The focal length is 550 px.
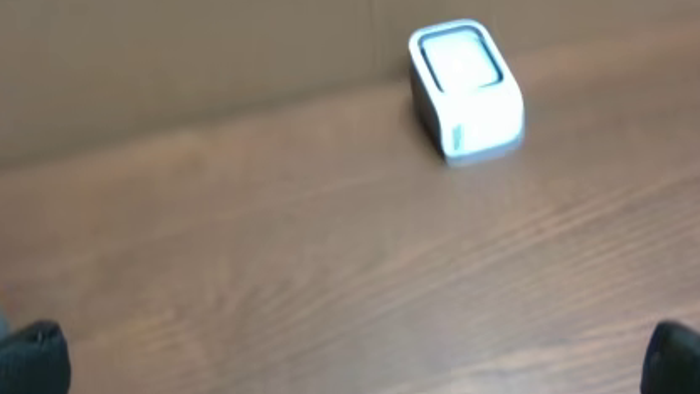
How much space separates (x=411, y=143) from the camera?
591 millimetres

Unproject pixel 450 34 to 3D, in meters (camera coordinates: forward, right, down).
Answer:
(0.571, 0.106, -0.173)

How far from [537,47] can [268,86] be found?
349 millimetres

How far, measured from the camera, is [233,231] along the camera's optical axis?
0.527 m

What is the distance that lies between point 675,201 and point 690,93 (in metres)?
0.178

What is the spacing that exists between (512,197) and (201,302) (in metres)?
0.301

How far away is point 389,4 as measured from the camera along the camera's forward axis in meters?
0.614

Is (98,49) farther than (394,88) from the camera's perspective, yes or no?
No

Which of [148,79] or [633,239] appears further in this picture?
[148,79]

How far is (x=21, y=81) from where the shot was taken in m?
0.581

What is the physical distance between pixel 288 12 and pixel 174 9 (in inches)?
4.80

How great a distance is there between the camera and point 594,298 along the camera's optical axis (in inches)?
17.45

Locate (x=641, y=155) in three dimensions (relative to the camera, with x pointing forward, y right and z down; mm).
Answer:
(548, 294, -42)

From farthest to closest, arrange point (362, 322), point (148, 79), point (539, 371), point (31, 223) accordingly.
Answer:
point (148, 79)
point (31, 223)
point (362, 322)
point (539, 371)

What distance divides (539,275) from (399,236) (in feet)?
0.407

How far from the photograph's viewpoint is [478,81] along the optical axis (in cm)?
54.5

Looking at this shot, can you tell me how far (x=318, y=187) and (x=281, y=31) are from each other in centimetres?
19.0

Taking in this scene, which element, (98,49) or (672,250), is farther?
(98,49)

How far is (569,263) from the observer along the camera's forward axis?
46.9 cm

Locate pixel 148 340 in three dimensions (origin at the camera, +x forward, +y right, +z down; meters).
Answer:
(0.454, -0.165, 0.117)

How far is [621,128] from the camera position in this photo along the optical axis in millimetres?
578

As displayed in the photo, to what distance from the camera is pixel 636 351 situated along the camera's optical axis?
0.090 m

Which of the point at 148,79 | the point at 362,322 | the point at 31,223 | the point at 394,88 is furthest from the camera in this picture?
the point at 394,88
